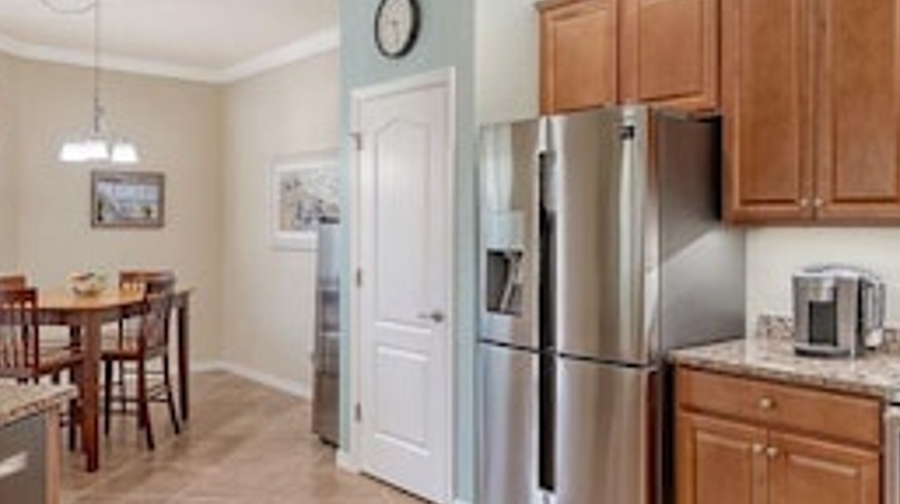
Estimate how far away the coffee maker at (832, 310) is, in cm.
274.8
